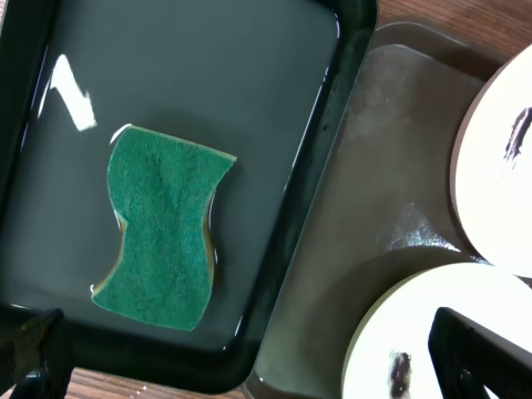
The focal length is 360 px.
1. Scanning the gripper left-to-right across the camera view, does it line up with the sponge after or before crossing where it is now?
before
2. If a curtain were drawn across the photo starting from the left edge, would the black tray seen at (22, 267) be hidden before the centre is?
yes
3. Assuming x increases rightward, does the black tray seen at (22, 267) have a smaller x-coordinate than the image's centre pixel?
yes
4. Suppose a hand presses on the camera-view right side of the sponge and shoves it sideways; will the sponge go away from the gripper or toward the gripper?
away from the gripper
